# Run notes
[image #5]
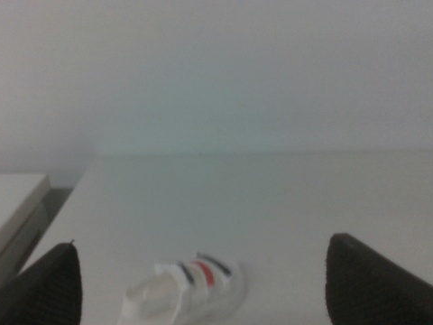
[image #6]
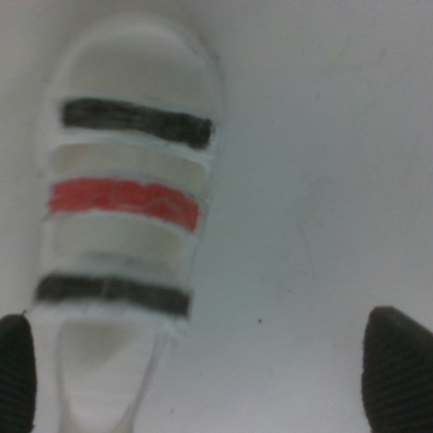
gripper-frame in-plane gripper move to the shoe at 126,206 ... 0.7 in to the left and 0.8 in up
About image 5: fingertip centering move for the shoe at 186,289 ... 0.3 in to the left and 5.7 in down
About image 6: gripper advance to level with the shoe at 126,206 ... 1.6 in
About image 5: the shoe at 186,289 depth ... 13.1 in
